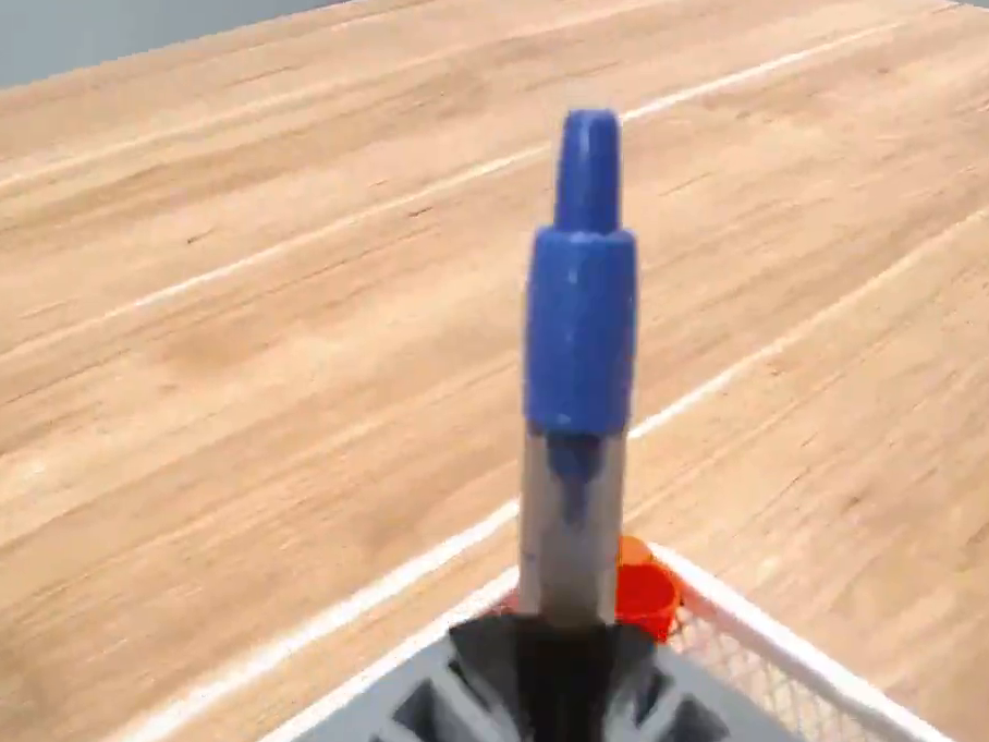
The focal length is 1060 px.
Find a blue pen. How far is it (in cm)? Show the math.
Pixel: (585, 263)
Edges: (524, 366), (633, 370)
Size in the image = √((633 - 524)² + (370 - 366)²) = 109 px
Physical size ≈ 1.0 cm
Depth = focal length · physical size / size in the image = 1060 · 1.0 / 109 = 9.7 cm
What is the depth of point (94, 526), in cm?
31.8
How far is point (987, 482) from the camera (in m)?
0.343
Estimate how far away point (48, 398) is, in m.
0.374
